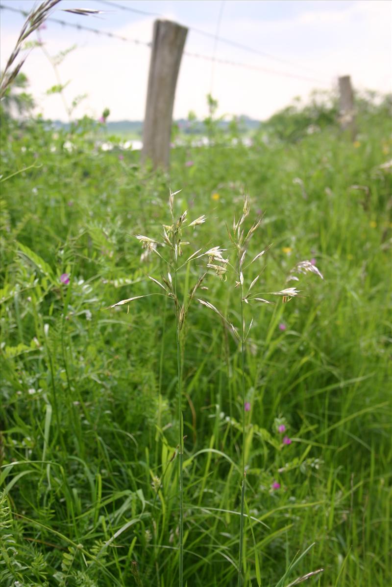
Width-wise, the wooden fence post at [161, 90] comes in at 0.3 feet.
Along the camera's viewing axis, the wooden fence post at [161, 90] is 9.9 feet out.
